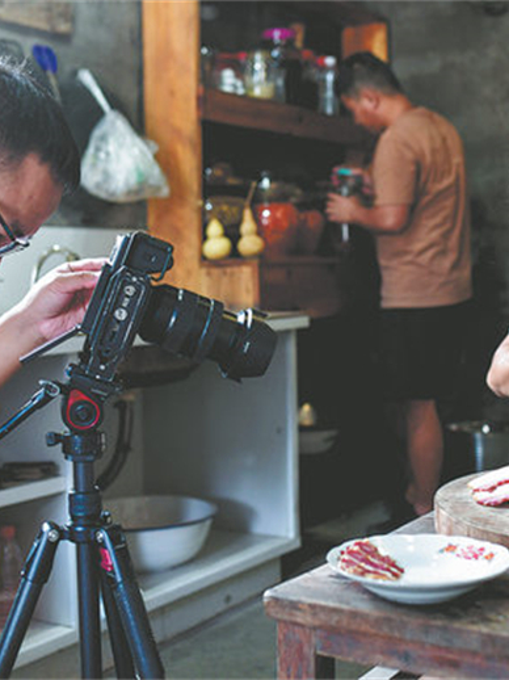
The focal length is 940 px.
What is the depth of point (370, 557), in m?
1.070
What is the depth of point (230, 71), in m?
3.518
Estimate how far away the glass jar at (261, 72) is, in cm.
360.9
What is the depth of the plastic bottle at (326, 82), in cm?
397.7
